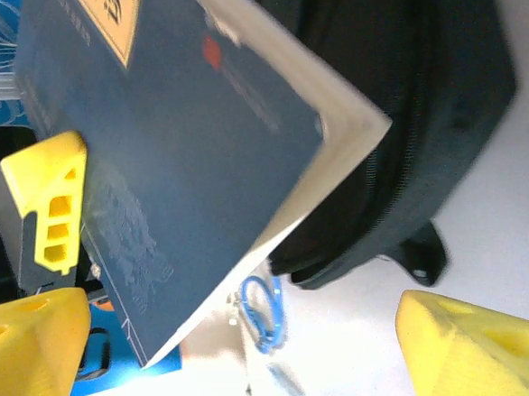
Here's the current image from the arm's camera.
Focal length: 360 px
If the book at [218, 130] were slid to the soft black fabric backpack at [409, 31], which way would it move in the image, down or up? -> up
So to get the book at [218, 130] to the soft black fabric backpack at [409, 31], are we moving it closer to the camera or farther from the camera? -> farther
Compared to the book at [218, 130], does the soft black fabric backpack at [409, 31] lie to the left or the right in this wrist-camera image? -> right
